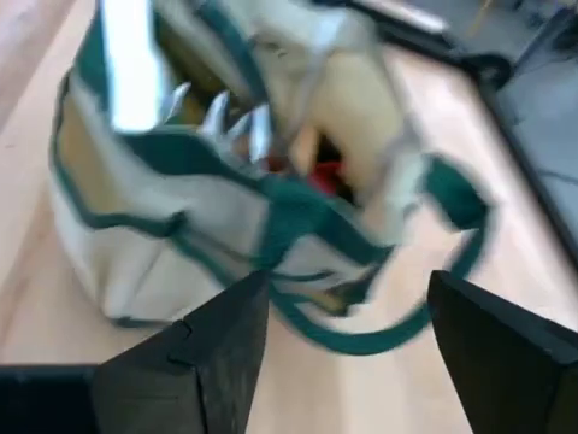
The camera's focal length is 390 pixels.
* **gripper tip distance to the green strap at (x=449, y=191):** 95 millimetres
